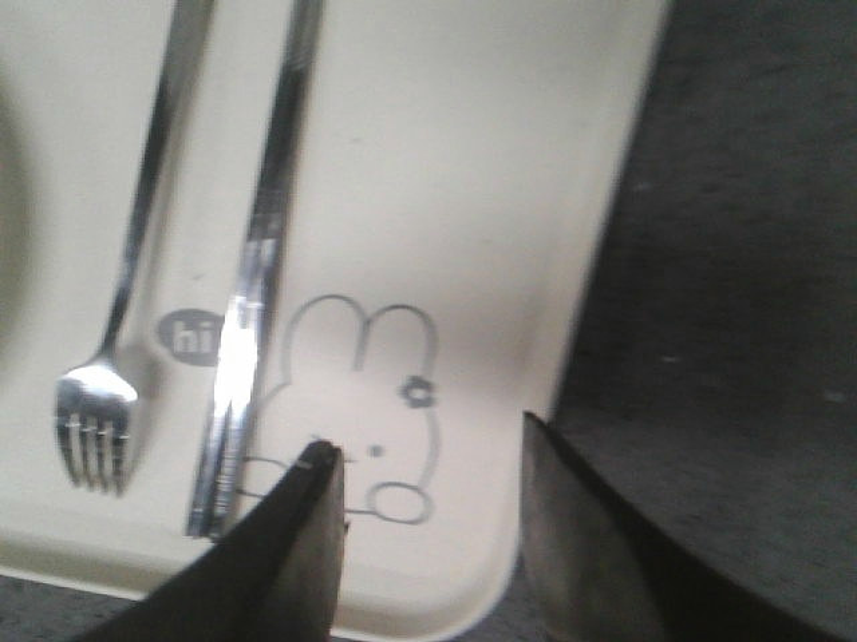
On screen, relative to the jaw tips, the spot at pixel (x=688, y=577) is lower.
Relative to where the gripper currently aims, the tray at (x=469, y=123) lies 1cm to the right and 5cm up.
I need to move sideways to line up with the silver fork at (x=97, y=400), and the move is 10cm to the left.
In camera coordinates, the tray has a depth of 20cm.
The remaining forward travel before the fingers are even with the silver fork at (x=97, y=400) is 8cm.
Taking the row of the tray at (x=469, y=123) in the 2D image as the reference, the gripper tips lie below it.
